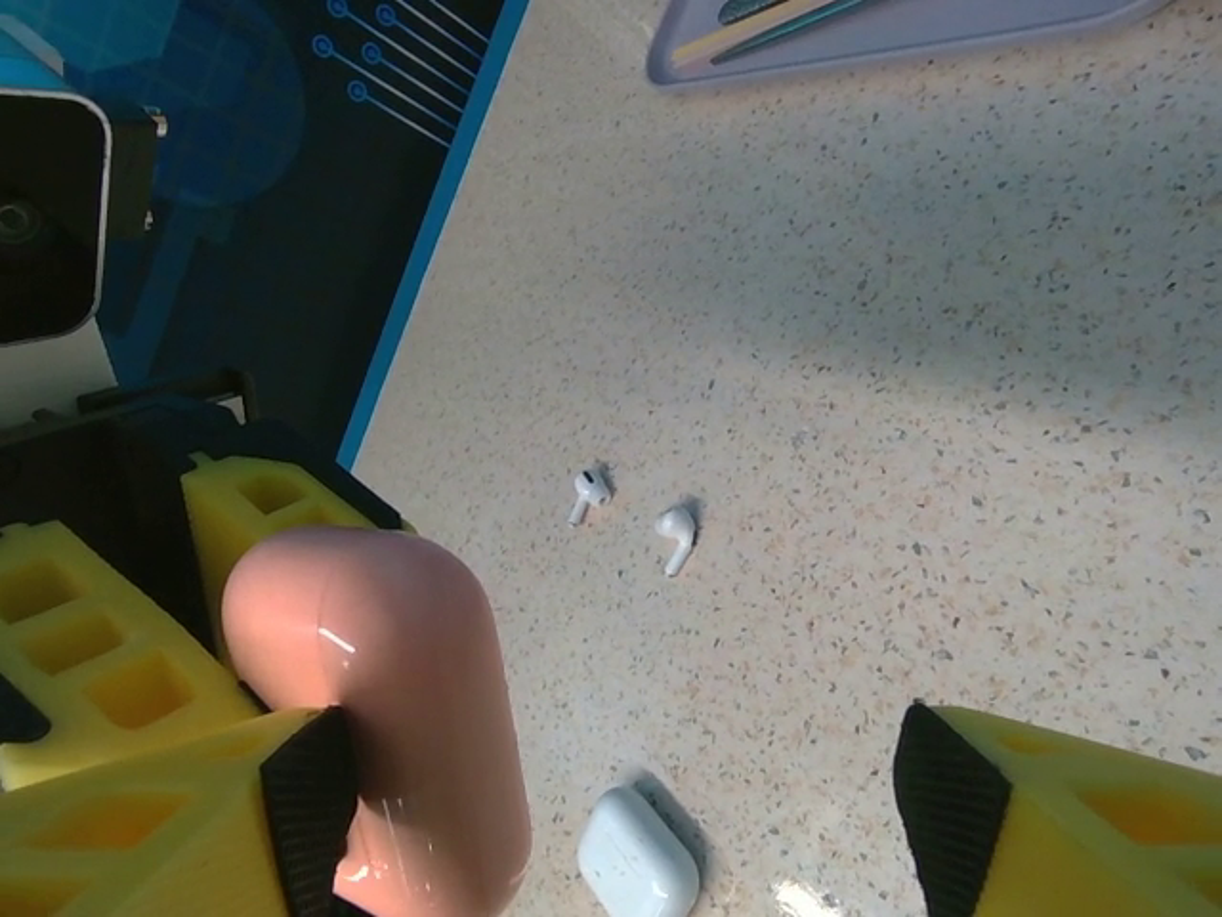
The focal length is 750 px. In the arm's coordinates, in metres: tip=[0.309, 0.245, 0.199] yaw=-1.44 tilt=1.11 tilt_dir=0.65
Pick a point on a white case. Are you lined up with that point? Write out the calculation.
White case: pixel (638, 854)
Where the gripper would land if lowered vertically: (1093, 777)
Gap right in the picture ≈ -0.167 m
Gap up in the picture ≈ -0.024 m
Picture right, in the arm's axes = (cos(yaw), sin(yaw)) = (cos(-1.44), sin(-1.44)) = (0.130, -0.991)
Picture up, in the arm's axes = (-sin(yaw), cos(yaw)) = (0.991, 0.130)
Move = gap right × picture right + gap up × picture up = -0.167 × (0.130, -0.991) + (-0.024) × (0.991, 0.130) = (-0.045, 0.162) m
New position = tip + move = (0.309, 0.245) + (-0.045, 0.162) = (0.264, 0.407) m
Length of the move = √((-0.045)² + 0.162²) = 0.168 m
Lined up (within 0.02 m)? 0.168 ≥ 0.02, so no
